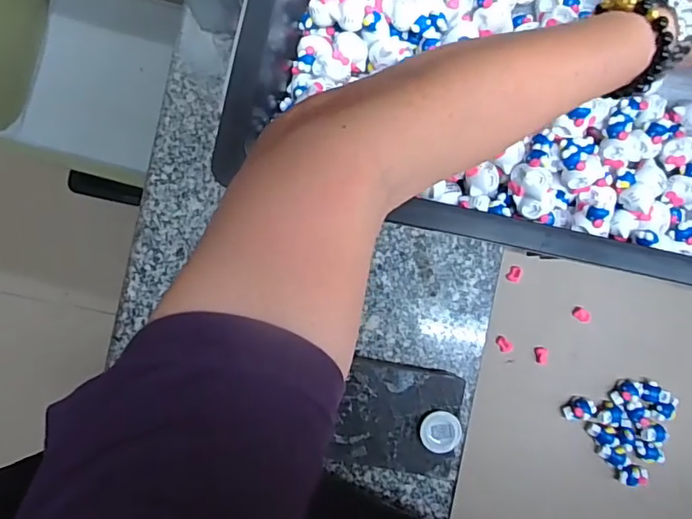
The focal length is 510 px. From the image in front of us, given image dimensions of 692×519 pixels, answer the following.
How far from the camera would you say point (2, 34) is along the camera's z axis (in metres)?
0.835

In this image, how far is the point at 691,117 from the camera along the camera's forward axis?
369mm

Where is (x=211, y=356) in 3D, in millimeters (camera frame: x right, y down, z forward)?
(-44, 32, 168)

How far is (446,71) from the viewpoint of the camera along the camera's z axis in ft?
0.765

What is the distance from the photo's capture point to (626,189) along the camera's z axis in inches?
14.00

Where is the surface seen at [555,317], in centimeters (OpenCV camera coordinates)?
(16.0, 4.4, 39.2)

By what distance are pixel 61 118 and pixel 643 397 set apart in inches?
38.64

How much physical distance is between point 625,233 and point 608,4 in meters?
0.157

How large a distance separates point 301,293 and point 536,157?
0.712ft

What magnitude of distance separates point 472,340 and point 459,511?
0.641ft

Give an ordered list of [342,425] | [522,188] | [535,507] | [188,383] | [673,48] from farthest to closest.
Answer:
[535,507] > [342,425] > [522,188] > [673,48] > [188,383]

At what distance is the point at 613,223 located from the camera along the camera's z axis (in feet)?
1.208

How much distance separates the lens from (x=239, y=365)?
0.548 ft

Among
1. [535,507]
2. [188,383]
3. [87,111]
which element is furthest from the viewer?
[87,111]

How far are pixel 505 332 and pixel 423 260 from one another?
84 millimetres

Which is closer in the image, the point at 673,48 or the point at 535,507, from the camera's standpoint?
the point at 673,48

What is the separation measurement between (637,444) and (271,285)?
340mm

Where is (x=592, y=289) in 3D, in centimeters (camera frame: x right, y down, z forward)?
(19.0, 2.3, 39.5)

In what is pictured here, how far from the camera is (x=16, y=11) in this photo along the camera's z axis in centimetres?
84.5

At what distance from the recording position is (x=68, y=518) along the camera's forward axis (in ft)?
0.499

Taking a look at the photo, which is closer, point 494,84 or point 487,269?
point 494,84

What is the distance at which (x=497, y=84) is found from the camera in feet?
0.783

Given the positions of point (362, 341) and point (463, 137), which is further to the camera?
point (362, 341)
